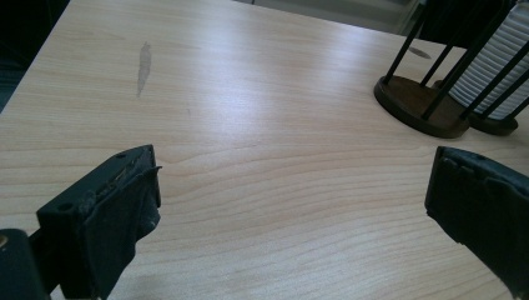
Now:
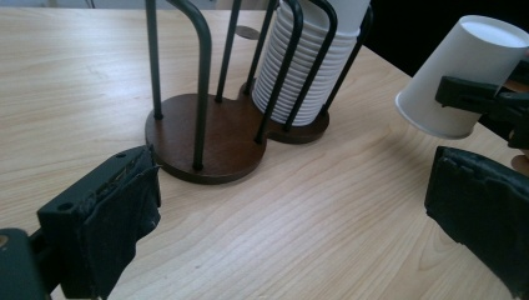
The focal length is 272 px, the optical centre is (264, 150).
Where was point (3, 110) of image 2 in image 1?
[287, 58]
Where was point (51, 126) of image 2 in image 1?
[316, 73]
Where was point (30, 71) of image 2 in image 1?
[292, 42]
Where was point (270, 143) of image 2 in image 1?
[464, 125]
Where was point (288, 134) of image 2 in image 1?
[484, 121]
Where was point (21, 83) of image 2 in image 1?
[290, 47]
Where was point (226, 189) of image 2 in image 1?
[441, 141]
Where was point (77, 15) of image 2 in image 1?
[304, 18]
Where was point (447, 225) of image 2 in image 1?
on the gripper
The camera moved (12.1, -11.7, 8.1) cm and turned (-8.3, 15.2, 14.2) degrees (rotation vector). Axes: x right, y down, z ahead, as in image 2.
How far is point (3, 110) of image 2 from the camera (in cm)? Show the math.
Match in image 1: (287, 58)
Lens distortion: small
Without the rotation = (287, 58) rotated by (8.3, -15.2, -14.2) degrees = (183, 15)
Shift in x = 183 - 3 = 180 px
Pixels from centre = 183 - 264 = -81 px
Depth = (focal length * move right - pixels from centre * move ahead) / shift = (272 * 12.1 - (-81) * 8.1) / 180 = (3291.2 - (-656.1)) / 180 = 3947.3 / 180 = 21.9 cm
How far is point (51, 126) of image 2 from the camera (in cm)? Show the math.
Match in image 1: (316, 73)
Lens distortion: small
Without the rotation = (316, 73) rotated by (8.3, -15.2, -14.2) degrees = (218, 27)
Shift in x = 218 - 51 = 167 px
Pixels from centre = 218 - 264 = -46 px
Depth = (focal length * move right - pixels from centre * move ahead) / shift = (272 * 12.1 - (-46) * 8.1) / 167 = (3291.2 - (-372.6)) / 167 = 3663.8 / 167 = 21.9 cm
